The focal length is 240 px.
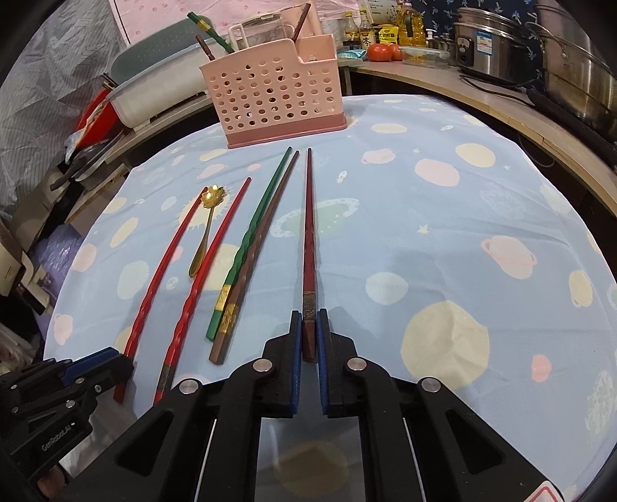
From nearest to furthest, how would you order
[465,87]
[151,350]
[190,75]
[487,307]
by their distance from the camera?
[487,307]
[151,350]
[465,87]
[190,75]

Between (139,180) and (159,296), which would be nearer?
(159,296)

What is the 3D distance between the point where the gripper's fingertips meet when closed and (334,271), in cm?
4.0

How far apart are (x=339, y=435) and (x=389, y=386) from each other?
53 millimetres

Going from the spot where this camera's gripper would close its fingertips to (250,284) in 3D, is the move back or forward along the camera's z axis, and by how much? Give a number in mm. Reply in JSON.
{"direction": "forward", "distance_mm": 30}

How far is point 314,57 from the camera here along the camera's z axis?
25.8 cm

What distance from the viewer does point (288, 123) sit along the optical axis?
29.6 cm

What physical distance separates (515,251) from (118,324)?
335 mm

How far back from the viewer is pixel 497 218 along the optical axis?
0.506 feet

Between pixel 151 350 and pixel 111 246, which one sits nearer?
pixel 151 350

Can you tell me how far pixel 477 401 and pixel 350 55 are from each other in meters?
0.998

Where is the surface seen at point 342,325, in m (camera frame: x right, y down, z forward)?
(0.018, 0.036, 0.129)

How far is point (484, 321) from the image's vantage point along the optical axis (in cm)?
11.0

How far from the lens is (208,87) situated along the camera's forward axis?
252mm

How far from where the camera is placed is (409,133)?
0.262 meters

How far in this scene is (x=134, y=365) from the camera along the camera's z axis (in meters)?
0.130

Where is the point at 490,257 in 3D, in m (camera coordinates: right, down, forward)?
(0.127, -0.002, 0.134)

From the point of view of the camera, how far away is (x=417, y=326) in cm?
11.9

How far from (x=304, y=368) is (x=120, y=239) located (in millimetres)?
286

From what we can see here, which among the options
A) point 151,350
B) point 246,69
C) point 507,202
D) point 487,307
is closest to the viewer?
point 487,307

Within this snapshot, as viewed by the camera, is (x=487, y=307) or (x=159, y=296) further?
(x=159, y=296)

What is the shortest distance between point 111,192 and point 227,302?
2.540 ft

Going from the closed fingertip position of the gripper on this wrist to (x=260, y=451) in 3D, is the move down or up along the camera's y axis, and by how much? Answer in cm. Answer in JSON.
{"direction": "down", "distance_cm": 6.0}

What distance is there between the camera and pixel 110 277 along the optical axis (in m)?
0.198

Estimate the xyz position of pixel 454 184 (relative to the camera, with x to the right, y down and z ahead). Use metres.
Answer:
(0.135, -0.071, 0.187)

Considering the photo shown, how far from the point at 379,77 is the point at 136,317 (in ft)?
2.379

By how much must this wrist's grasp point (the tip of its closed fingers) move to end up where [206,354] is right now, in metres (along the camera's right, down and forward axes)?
(-0.066, 0.022, 0.002)
